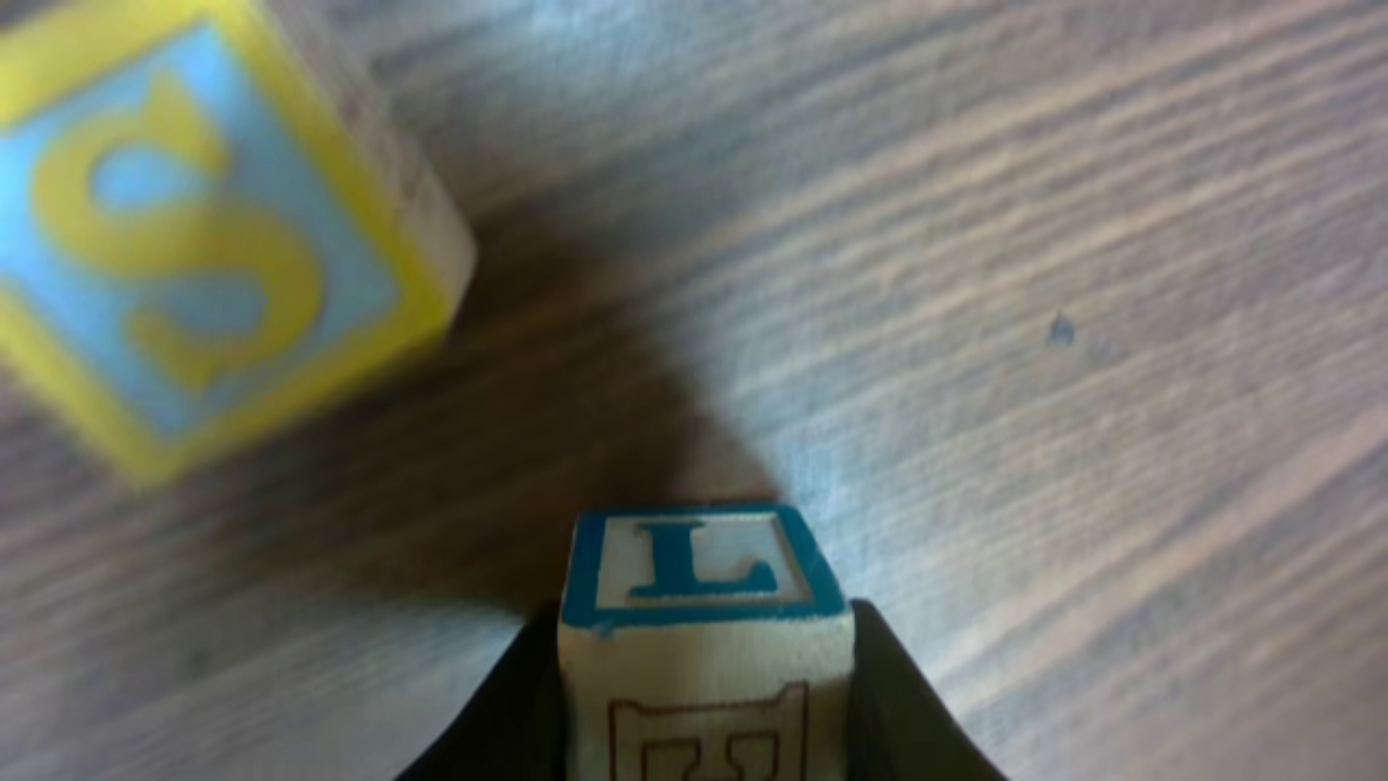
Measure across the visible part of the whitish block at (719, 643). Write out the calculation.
True span ~ 3.0 cm
Endpoints: (560, 643), (851, 643)
Span in pixels = 851 - 560 = 291 px
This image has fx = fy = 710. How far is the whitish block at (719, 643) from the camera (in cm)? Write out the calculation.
Depth = focal length * true span / span in pixels = 710 * 3.0 / 291 = 7.3 cm
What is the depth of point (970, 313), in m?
0.101
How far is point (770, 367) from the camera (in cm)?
9.7
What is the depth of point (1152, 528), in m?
0.123
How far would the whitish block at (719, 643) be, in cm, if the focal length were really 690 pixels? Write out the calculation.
Depth = focal length * true span / span in pixels = 690 * 3.0 / 291 = 7.1 cm
